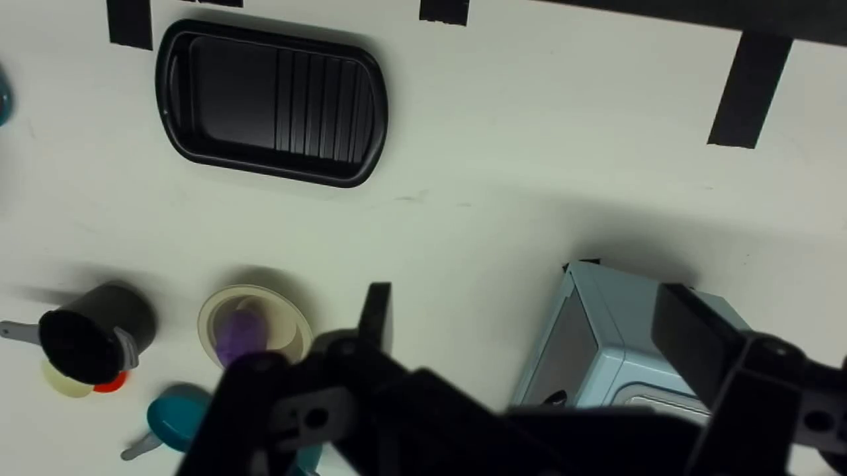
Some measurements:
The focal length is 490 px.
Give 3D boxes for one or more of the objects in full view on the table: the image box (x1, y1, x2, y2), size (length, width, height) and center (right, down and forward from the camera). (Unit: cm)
black baking pan: [156, 20, 388, 187]; [25.2, 15.1, 2.4]; [-16.7, -14.7, 54.6] cm

